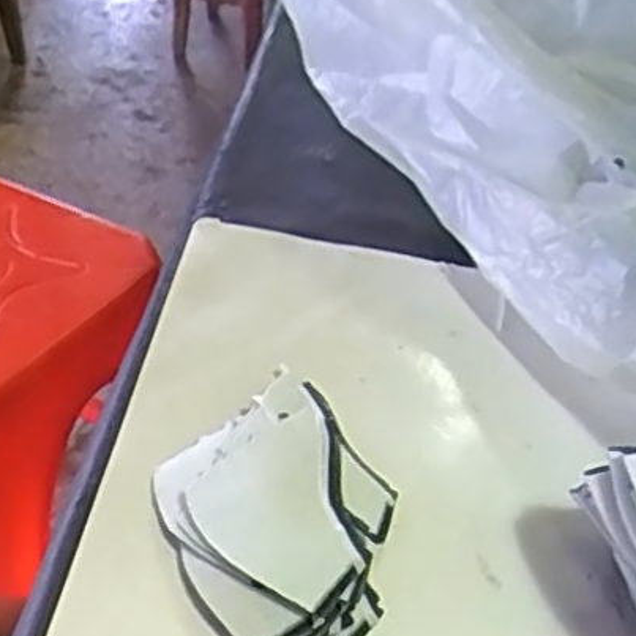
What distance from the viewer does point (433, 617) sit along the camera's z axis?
32.5cm

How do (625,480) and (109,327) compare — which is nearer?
(625,480)

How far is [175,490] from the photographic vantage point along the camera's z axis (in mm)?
349

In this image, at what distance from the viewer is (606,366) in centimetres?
40.5

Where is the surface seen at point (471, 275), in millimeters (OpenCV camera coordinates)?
(80, -22, 488)

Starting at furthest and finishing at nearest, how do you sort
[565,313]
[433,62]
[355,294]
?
[433,62] > [355,294] > [565,313]

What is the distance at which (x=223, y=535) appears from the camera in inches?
12.82

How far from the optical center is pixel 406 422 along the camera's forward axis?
0.405 m

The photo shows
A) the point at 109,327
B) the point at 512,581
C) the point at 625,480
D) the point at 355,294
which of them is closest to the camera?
the point at 625,480

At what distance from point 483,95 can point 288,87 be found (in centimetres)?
16.1

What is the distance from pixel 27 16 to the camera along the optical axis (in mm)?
2628

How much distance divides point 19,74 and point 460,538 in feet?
7.387

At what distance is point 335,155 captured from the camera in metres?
0.610

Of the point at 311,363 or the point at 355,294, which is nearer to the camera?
the point at 311,363

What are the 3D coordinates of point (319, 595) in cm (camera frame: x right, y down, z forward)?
(0.1, 9.5, 30.9)

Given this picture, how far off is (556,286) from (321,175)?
0.634 ft

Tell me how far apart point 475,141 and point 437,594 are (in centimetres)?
28.6

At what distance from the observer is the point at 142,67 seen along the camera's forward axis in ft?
8.226

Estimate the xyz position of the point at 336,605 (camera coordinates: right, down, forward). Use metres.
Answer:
(0.007, 0.100, 0.313)

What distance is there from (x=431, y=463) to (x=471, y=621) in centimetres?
7.6

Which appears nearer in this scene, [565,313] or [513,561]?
[513,561]

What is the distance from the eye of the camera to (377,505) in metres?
0.359

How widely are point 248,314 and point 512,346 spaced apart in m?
0.131
